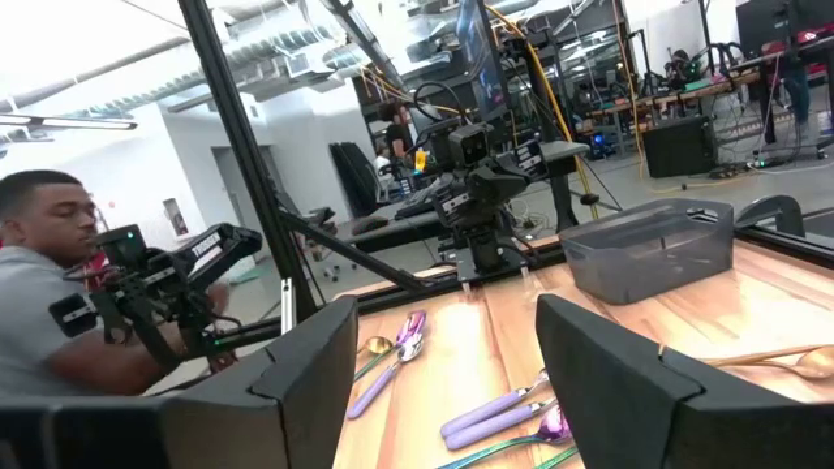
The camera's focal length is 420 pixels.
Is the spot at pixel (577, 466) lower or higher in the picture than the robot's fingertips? lower
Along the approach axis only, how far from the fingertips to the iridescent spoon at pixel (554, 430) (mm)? 178
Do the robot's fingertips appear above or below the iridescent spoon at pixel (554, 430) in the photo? above
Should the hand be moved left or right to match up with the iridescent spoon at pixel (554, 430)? right
